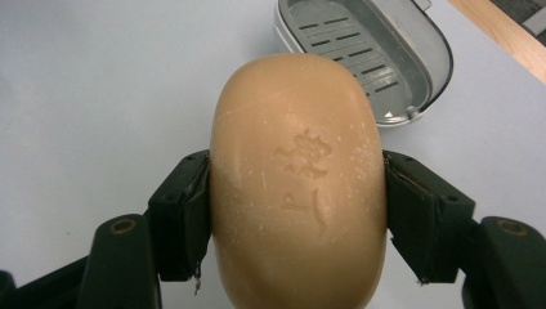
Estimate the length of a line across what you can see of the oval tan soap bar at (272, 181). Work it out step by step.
True size ≈ 5.2 cm
Edge pixels: (210, 181), (384, 181)
Size in pixels = 384 − 210 = 174 px
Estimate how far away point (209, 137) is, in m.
0.214
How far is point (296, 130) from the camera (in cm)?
7.7
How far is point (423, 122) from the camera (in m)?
0.227
